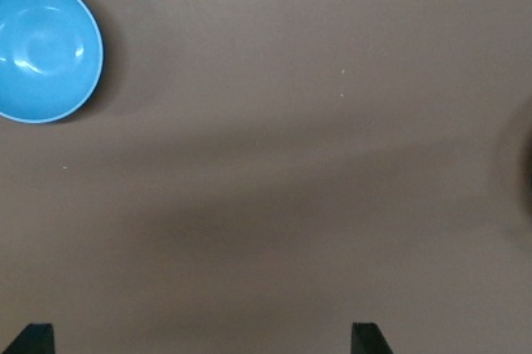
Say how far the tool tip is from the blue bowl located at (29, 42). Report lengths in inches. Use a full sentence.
The distance from the fingertips to the blue bowl located at (29, 42) is 16.5 in.
